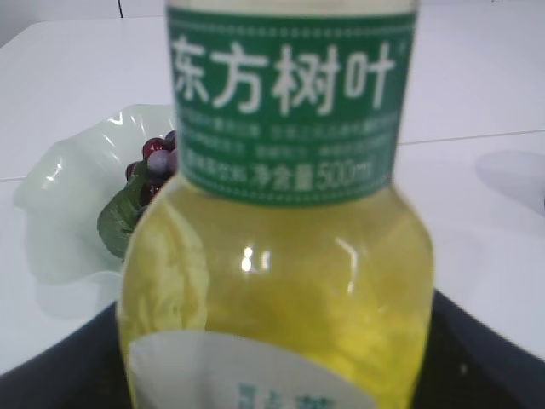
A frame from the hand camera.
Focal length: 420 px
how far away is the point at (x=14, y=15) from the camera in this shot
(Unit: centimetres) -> 80 centimetres
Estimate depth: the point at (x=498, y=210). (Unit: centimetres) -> 31 centimetres
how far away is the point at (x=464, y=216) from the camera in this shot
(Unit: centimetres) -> 30 centimetres
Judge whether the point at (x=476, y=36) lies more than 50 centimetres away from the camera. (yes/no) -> yes
